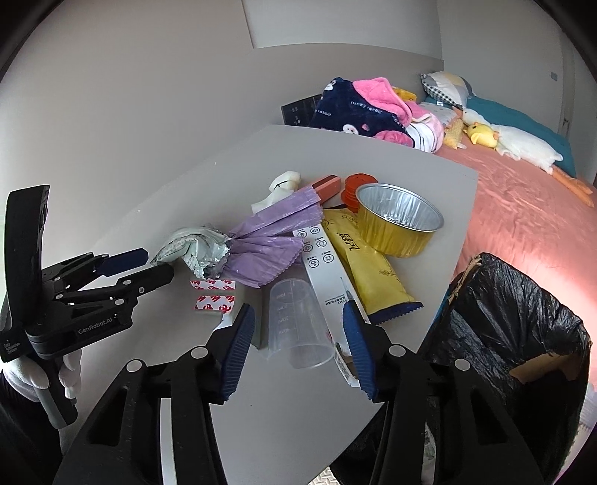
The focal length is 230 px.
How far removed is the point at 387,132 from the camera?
0.435 meters

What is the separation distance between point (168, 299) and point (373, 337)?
204mm

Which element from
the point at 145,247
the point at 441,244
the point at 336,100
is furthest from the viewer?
the point at 336,100

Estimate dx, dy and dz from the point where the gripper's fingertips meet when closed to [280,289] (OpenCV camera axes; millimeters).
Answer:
(-14, -10, 30)

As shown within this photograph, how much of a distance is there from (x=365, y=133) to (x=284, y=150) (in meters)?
0.241

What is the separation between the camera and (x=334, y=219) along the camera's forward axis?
21.9 cm

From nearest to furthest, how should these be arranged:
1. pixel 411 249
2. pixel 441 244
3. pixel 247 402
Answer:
pixel 247 402
pixel 411 249
pixel 441 244

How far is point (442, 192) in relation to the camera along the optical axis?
0.809 feet

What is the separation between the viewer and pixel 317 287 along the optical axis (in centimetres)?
16.0

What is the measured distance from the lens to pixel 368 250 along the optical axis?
183 mm

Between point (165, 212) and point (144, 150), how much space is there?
0.154 m

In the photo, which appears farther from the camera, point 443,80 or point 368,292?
point 443,80

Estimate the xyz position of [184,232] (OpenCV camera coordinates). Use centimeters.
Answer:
(-9.2, -1.6, 16.8)

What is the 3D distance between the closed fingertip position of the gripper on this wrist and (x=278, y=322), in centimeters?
1.7

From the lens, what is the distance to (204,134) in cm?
41.9

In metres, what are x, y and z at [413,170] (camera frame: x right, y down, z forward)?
(0.166, -0.117, 0.286)

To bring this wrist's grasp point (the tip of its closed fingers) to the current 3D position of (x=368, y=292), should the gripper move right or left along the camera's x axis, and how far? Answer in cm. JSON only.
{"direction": "right", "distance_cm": 4.7}

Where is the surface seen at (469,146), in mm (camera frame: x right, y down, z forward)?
(927, -570, 886)

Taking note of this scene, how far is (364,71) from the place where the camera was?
2.246ft

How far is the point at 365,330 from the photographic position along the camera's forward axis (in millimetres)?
89

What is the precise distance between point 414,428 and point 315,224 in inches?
6.88

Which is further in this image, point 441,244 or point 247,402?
point 441,244

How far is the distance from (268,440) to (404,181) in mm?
314

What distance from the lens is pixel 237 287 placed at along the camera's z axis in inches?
6.42

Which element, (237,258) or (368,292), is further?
(237,258)

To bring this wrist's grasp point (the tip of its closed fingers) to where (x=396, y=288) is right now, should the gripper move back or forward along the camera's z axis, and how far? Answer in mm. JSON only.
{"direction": "forward", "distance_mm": 25}

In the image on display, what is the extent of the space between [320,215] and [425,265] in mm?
105
